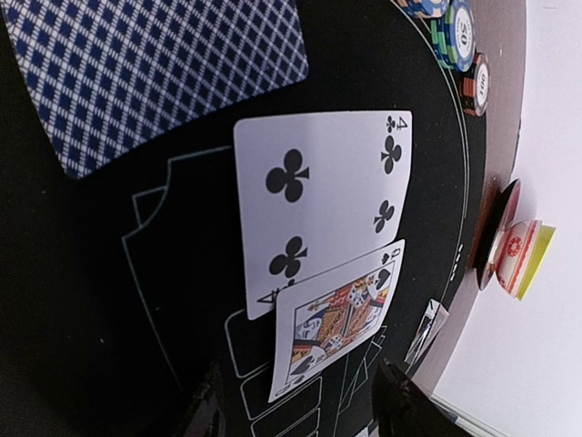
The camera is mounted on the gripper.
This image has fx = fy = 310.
Please tell me the depth of point 536,105 as seen from the camera.
(A) 0.34 m
(B) 0.60 m
Answer: (A)
Need to know if point 73,145 is further from the camera than point 478,139.
(A) Yes
(B) No
Answer: (B)
Give me the direct distance from point 73,145 to point 384,299.
(A) 0.33 m
(B) 0.16 m
Answer: (B)
how far away is point 384,299 from the camera in this shot
(A) 0.09 m
(B) 0.16 m
Answer: (B)
Tell me the distance from the viewpoint to point 329,303.
(A) 0.12 m
(B) 0.21 m
Answer: (A)
Need the farther of point 436,42 and point 317,421 from the camera.
(A) point 436,42
(B) point 317,421
Answer: (B)
